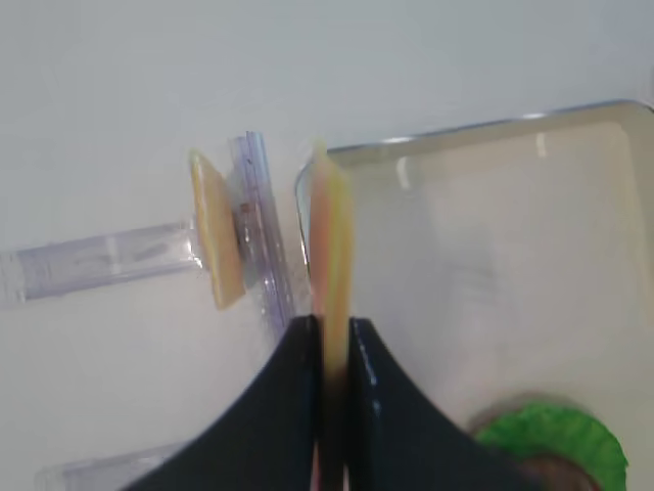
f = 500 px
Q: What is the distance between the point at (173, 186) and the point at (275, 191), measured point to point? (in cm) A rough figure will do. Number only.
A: 7
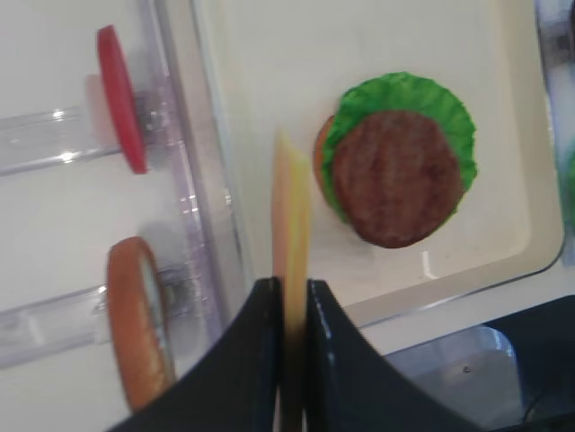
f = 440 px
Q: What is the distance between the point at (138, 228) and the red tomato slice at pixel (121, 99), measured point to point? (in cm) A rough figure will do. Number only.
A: 10
